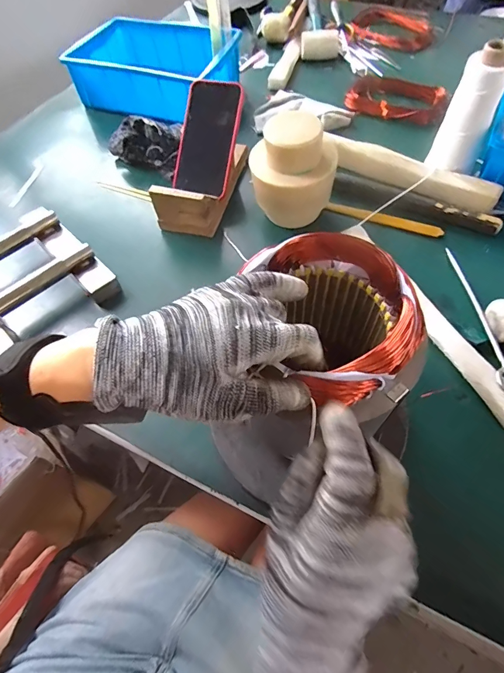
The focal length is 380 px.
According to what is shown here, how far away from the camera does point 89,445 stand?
106.3 centimetres

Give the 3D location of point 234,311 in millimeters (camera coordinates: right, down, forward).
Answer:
(-10, -15, 220)

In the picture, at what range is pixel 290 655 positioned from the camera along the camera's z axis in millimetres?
202

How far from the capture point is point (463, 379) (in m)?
0.402

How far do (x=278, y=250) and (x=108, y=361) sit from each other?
6.15 inches

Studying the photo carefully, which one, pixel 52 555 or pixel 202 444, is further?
pixel 52 555

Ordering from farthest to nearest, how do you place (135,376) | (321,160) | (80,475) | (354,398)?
1. (80,475)
2. (321,160)
3. (354,398)
4. (135,376)

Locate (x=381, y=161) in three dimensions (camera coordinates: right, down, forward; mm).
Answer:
(195, -263, 567)

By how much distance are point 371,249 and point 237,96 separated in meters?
0.390

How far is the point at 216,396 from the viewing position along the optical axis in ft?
0.696

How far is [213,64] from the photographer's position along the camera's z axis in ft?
2.163

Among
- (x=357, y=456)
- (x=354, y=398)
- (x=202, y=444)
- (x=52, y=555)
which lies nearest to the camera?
(x=357, y=456)

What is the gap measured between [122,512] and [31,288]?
0.777 metres

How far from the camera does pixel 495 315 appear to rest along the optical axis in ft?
1.344

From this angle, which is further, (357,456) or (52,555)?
(52,555)

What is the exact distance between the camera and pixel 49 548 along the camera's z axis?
55.2 cm

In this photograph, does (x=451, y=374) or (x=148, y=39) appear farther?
(x=148, y=39)

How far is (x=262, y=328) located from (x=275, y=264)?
0.100 metres

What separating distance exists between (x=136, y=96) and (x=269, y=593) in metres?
0.797

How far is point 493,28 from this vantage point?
99.5 centimetres

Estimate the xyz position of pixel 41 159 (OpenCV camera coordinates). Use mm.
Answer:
(-376, -316, 673)

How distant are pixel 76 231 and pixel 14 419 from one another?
0.407 m

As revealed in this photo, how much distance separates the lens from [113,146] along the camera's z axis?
61.7cm
